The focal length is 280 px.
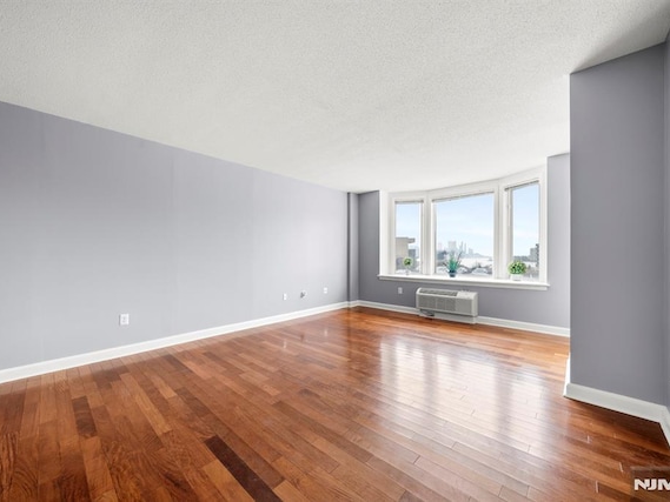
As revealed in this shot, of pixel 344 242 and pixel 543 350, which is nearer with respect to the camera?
pixel 543 350

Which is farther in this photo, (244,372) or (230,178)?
(230,178)

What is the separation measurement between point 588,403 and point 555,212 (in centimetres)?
275

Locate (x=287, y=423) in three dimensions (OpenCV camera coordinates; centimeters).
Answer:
(-32, 116, 189)

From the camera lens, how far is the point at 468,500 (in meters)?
1.30

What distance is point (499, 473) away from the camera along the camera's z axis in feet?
4.81

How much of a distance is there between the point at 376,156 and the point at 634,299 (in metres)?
2.97

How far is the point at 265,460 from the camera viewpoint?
1.55 metres

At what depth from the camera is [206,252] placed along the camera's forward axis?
3.88 m

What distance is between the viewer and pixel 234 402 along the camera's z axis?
2.16m

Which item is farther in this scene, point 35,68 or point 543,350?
point 543,350

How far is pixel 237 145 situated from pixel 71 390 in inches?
116

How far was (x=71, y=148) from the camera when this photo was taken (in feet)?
9.36

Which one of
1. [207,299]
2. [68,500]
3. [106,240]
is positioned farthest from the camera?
[207,299]

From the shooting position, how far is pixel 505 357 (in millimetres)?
3119

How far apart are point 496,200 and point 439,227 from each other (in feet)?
3.75

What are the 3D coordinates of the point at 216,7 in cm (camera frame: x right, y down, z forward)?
(-66, -135, 156)

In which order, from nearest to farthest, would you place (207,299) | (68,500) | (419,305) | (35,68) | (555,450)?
(68,500) → (555,450) → (35,68) → (207,299) → (419,305)

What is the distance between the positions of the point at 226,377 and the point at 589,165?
341 centimetres

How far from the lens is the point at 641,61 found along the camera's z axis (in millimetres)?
1958

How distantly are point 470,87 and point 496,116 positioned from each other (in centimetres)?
70

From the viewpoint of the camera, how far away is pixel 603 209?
2070 mm

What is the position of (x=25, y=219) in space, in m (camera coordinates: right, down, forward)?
(-2.92, -0.30, 2.60)
